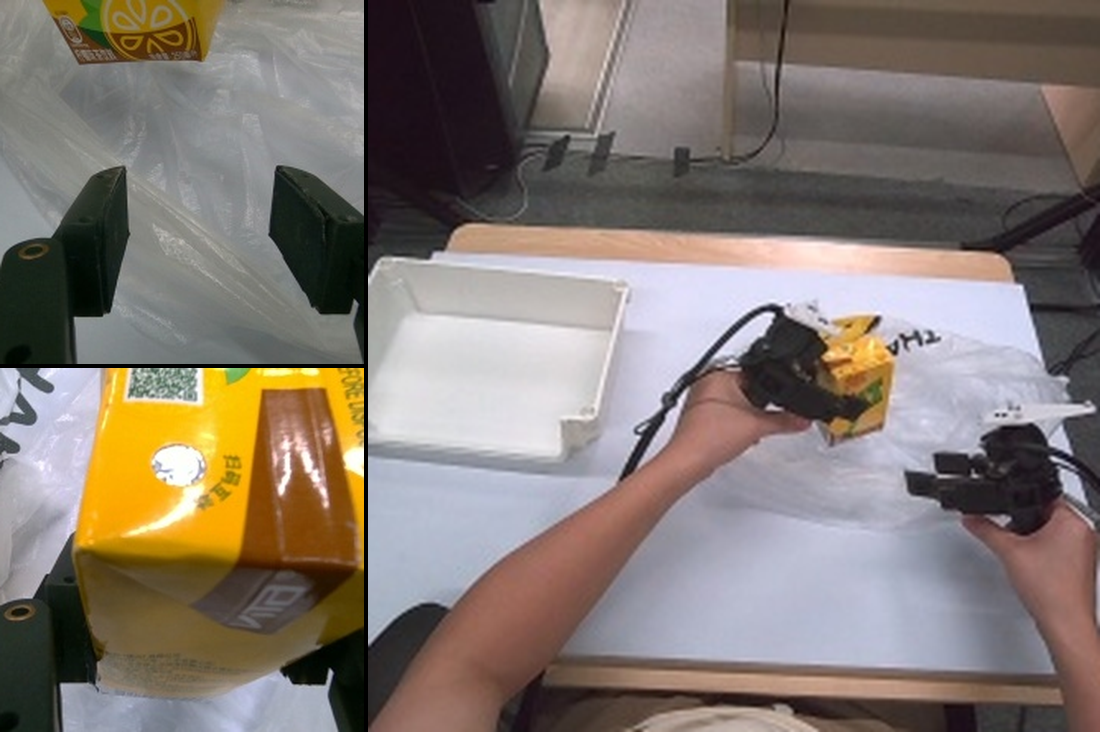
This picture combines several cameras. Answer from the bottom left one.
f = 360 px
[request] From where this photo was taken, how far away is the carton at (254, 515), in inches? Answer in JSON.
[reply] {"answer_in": 1.9}
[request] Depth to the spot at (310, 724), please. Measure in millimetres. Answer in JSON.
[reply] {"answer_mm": 184}
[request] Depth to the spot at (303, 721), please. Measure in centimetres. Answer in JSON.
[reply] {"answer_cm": 18.3}
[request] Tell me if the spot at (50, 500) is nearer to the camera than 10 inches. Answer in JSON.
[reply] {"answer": true}
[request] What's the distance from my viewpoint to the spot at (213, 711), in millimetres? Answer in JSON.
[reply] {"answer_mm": 171}
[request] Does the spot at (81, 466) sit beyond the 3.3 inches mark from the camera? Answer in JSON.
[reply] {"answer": true}
